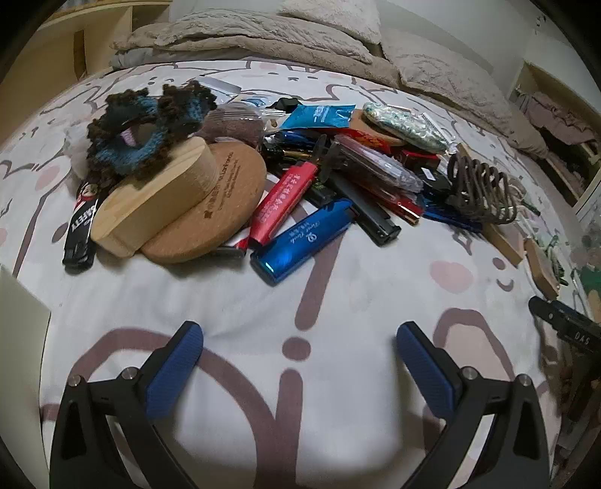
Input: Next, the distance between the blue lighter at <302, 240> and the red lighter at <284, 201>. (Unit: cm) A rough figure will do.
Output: 3
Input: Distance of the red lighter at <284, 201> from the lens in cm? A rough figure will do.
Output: 14
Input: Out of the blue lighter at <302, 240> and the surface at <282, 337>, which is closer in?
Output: surface at <282, 337>
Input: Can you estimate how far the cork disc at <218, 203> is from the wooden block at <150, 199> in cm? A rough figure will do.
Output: 4
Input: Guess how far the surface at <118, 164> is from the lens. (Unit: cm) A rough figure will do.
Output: 10
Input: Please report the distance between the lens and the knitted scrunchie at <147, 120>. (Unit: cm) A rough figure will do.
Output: 10
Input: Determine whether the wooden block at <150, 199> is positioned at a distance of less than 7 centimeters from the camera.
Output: Nope
